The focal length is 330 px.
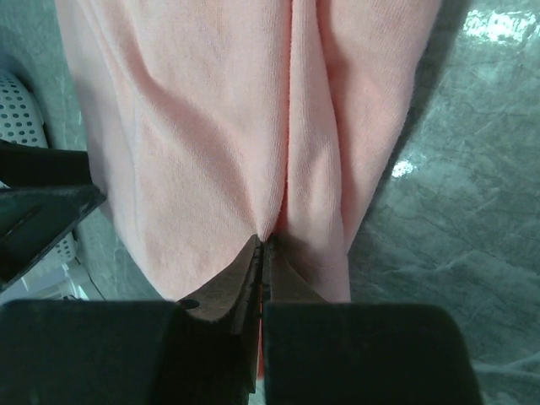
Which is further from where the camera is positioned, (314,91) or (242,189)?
(242,189)

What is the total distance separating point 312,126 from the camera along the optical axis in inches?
4.08

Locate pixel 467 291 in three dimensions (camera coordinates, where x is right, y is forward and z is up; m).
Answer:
(0.059, 0.102, -0.028)

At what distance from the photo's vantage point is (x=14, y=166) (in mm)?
257

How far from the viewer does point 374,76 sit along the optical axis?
0.09 metres

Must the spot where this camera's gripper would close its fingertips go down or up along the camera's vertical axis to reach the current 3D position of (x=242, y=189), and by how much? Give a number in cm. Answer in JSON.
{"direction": "up", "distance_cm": 2.3}

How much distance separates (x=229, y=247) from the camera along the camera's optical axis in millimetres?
156

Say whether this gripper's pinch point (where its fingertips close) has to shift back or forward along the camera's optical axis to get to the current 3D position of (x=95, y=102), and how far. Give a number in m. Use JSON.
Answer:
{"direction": "forward", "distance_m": 0.077}

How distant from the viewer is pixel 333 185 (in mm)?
110

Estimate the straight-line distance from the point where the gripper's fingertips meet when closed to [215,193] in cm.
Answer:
3.1

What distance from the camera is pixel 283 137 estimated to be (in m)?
0.11

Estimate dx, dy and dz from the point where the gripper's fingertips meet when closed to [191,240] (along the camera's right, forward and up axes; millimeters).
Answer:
(-39, 23, -2)

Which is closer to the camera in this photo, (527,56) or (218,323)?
(218,323)

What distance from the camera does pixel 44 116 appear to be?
448 millimetres

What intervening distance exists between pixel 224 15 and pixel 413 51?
66 millimetres

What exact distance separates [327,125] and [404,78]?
26 millimetres

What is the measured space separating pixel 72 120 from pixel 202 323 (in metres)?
0.39

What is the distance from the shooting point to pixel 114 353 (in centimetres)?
3.1

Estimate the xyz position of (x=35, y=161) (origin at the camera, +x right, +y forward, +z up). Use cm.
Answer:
(-19.1, 26.0, 3.1)

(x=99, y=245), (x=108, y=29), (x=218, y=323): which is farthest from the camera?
(x=99, y=245)

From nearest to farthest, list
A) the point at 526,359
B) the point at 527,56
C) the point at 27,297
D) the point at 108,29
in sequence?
the point at 527,56 → the point at 526,359 → the point at 108,29 → the point at 27,297

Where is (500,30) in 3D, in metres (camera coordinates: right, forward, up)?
(0.053, 0.077, 0.040)

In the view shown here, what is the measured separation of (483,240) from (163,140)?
0.453ft

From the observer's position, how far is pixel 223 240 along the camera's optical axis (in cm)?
15.8

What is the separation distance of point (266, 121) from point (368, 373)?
9.5 cm

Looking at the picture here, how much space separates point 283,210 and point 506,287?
7.4cm
